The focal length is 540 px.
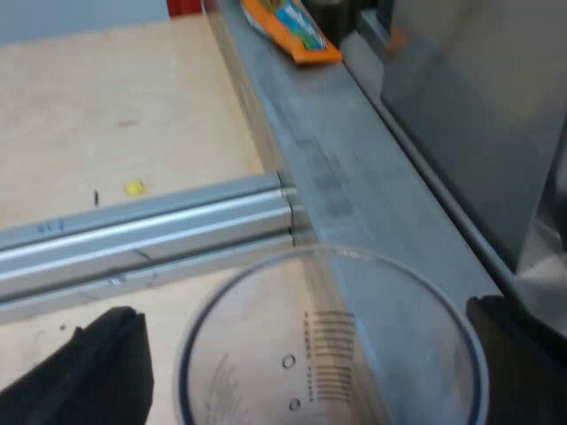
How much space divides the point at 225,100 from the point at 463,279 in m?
0.223

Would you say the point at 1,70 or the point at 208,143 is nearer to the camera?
the point at 208,143

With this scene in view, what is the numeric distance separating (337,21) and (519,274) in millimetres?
212

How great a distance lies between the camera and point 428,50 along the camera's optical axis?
0.690ft

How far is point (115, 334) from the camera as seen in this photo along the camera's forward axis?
3.99 inches

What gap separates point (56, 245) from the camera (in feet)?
0.750

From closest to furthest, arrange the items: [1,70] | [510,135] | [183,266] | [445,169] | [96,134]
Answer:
[510,135]
[445,169]
[183,266]
[96,134]
[1,70]

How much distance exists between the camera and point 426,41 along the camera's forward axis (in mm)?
211

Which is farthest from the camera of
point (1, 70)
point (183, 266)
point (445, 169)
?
point (1, 70)

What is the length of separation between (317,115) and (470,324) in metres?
0.154

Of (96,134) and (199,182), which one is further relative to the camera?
(96,134)

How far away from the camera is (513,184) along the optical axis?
0.570ft

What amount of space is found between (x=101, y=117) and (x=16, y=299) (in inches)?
5.89

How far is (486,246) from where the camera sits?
7.45 inches

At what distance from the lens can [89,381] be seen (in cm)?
9.0

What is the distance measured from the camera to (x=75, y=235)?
23.2 cm

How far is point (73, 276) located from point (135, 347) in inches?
5.26

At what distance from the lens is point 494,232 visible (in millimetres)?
187

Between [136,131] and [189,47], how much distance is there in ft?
0.351

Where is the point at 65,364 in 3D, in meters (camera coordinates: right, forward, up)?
(-0.038, 0.091, -0.023)

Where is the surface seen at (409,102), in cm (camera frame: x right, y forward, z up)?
(5.1, 23.3, 5.4)

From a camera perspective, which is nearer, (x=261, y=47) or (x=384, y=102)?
(x=384, y=102)

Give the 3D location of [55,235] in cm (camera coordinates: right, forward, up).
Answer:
(-10.1, 23.2, -0.4)
